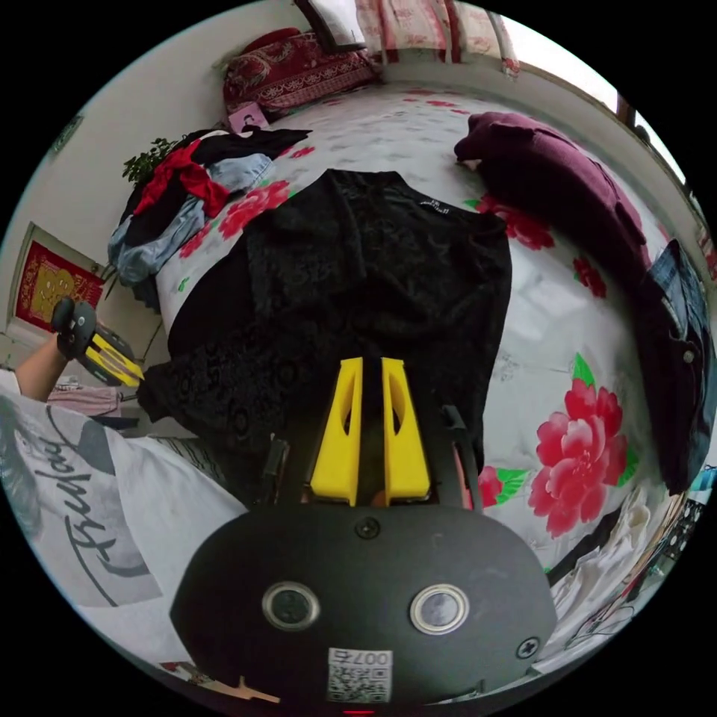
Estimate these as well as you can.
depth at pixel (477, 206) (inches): 11.3
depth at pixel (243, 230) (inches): 15.5
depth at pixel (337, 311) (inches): 11.2
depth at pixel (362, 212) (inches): 12.7
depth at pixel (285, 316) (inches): 11.7
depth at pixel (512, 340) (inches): 9.2
